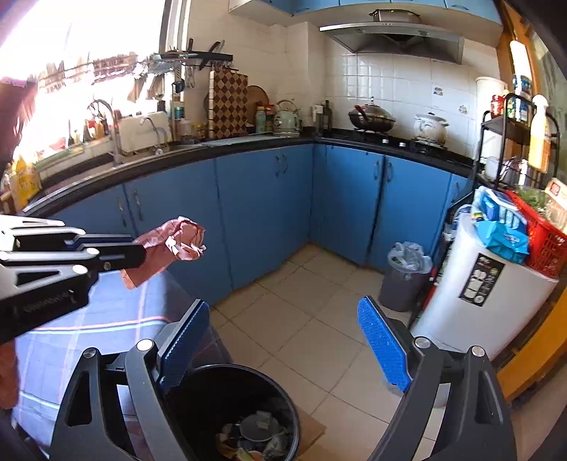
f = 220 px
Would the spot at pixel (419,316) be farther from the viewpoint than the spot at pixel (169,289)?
Yep
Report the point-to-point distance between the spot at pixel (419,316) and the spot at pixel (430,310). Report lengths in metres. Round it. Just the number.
0.24
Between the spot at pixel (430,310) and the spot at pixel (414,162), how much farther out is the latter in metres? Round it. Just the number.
0.39
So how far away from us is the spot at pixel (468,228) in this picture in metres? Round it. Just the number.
0.39
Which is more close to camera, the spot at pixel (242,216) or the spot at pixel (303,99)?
spot at pixel (242,216)
